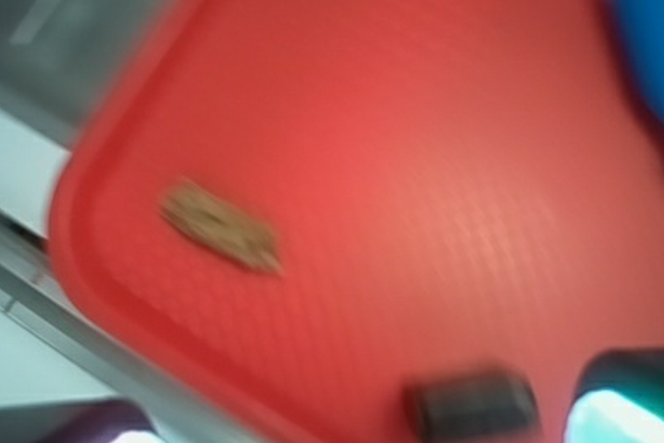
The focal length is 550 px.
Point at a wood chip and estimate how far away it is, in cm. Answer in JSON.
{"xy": [202, 217], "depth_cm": 25.0}
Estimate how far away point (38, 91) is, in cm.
27.8
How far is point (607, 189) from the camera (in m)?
0.25
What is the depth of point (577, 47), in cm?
26.5
